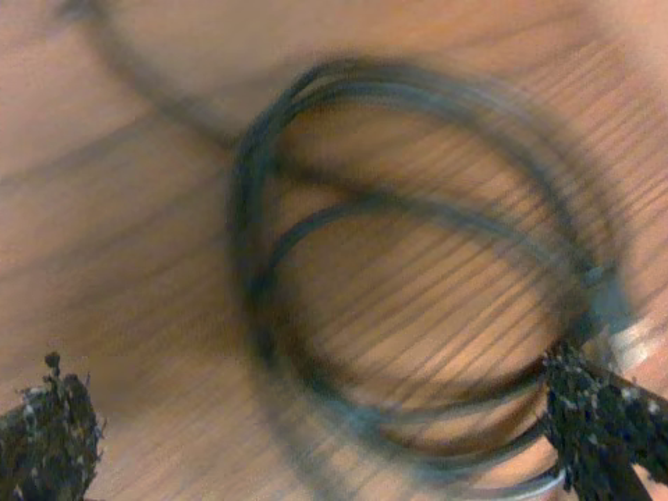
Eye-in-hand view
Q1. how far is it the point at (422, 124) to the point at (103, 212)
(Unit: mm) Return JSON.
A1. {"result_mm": 121}

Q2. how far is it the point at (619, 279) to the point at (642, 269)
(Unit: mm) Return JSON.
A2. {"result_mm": 12}

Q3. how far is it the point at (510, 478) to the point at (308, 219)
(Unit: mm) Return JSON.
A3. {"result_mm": 111}

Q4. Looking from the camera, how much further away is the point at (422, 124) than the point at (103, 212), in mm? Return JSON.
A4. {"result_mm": 34}

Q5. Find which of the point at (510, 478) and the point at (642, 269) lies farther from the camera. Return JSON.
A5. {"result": "point at (642, 269)"}

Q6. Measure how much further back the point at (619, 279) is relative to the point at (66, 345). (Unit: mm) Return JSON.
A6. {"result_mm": 48}

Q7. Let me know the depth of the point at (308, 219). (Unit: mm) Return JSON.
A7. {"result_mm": 159}

